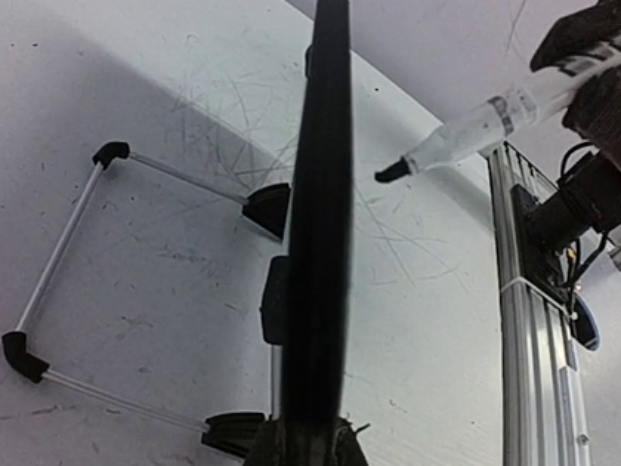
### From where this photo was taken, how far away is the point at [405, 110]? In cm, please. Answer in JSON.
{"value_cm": 64}

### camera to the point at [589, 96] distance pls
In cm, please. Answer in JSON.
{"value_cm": 10}

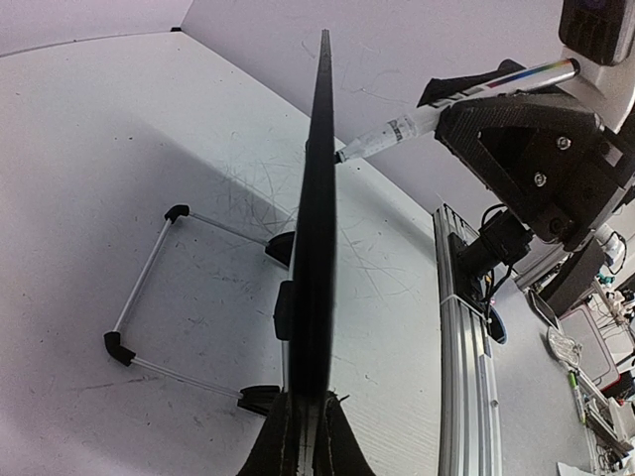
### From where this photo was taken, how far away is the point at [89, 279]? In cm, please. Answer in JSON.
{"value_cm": 21}

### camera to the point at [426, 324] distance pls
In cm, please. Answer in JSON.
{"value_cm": 42}

